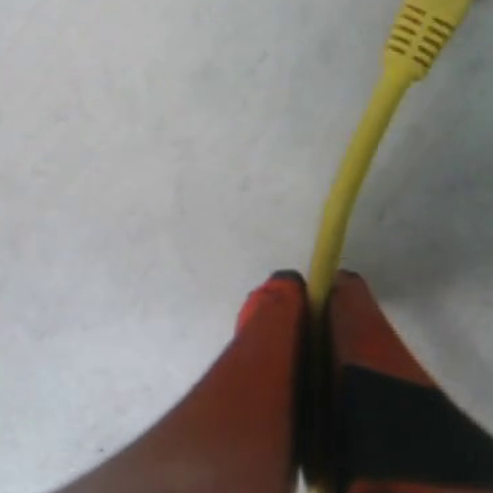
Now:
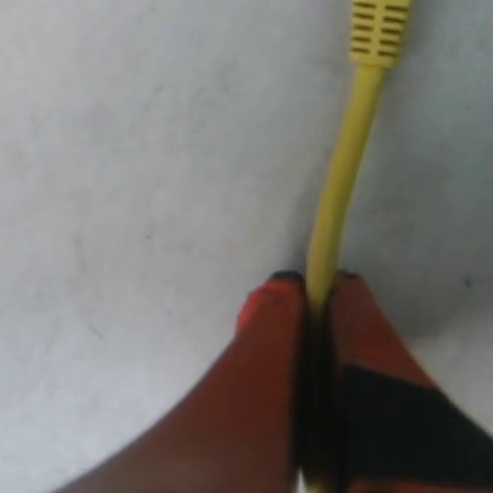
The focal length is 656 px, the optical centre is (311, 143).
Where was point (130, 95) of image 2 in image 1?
[227, 65]
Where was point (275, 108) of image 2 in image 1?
[361, 85]
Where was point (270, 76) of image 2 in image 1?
[358, 55]
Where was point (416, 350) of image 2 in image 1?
[479, 319]
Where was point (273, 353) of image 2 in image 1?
on the gripper
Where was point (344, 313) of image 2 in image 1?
on the gripper
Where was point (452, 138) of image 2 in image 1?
out of view
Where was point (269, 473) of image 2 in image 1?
on the gripper
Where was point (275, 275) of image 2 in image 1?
on the gripper
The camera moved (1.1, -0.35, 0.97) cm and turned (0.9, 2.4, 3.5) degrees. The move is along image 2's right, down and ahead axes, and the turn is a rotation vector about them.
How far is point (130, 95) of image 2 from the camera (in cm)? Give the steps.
Same point in image 1: (227, 65)
Lens distortion: small
Without the rotation = (227, 65) rotated by (-0.9, -2.4, -3.5) degrees = (195, 81)
Disparity in x = 195 − 130 = 65 px
Pixels from centre = 195 − 311 = -116 px
Depth = (focal length × move right − pixels from centre × move ahead) ÷ disparity = (656 × 1.1 − (-116) × 0.97) ÷ 65 = (721.6 − (-112.52)) ÷ 65 = 834.12 ÷ 65 = 12.8 cm
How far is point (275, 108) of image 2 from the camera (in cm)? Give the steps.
Same point in image 1: (361, 85)
Lens distortion: small
Without the rotation = (361, 85) rotated by (-0.9, -2.4, -3.5) degrees = (330, 93)
Disparity in x = 330 − 275 = 55 px
Pixels from centre = 330 − 311 = 19 px
Depth = (focal length × move right − pixels from centre × move ahead) ÷ disparity = (656 × 1.1 − 19 × 0.97) ÷ 55 = (721.6 − 18.43) ÷ 55 = 703.17 ÷ 55 = 12.8 cm
